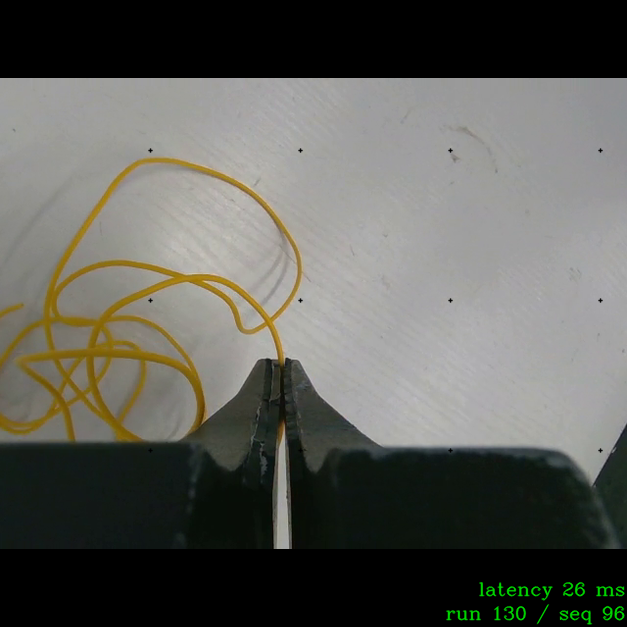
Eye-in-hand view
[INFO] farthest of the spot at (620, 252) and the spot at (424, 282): spot at (620, 252)
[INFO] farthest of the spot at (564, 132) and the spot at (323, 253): spot at (564, 132)
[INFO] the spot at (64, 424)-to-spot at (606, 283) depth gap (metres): 0.115
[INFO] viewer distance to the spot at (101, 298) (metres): 0.176
